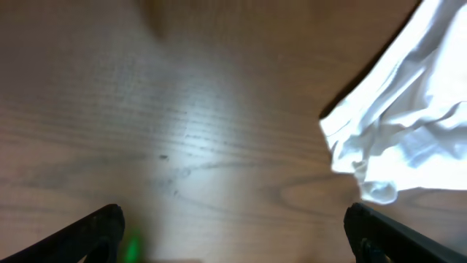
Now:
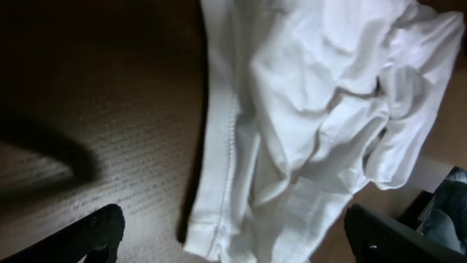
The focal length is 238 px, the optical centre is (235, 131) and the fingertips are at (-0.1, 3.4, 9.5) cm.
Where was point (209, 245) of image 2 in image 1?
[336, 130]
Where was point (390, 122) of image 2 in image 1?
out of view
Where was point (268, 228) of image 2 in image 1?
[384, 141]
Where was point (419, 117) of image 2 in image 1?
out of view
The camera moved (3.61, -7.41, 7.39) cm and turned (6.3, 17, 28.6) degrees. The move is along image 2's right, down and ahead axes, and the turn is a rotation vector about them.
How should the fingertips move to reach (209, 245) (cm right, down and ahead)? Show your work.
Match in image 1: (336, 130)
Lens distortion: small
Corrected for the turn = (336, 130) rotated by (-6.3, -17, -28.6) degrees = (257, 126)
Parallax in y = 126 − 245 = -119 px
Pixels from centre = 126 − 131 = -5 px
Depth = (focal length × move down − pixels from centre × move ahead) / parallax = (238 × (-7.41) − (-5) × 7.39) / (-119) = (-1763.58 − (-36.95)) / (-119) = -1726.63 / (-119) = 14.5 cm
Right of the camera = (x − centre x) × depth / focal length = (209 − 235) × 14.5 / 238 = -1.6 cm
Down from the camera = (y − centre y) × depth / focal length = (245 − 131) × 14.5 / 238 = 6.9 cm
From the fingertips = (right, down, depth) − fingertips = (-1.6, 6.9, 14.5) − (-0.1, 3.4, 9.5) = (-1.5, 3.5, 5.0) cm
Would closing now pinch that exact spot? no
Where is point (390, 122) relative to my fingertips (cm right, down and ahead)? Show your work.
Match in image 1: out of view, so can't triangulate
Depth by eye ≈ 23.2 cm
Right of the camera ≈ 15.3 cm
Down from the camera ≈ -0.9 cm
From the fingertips = (right, down, depth) − fingertips = (15.3, -0.9, 23.2) − (-0.1, 3.4, 9.5) = (15.4, -4.3, 13.7) cm
Would closing now pinch that exact spot? no
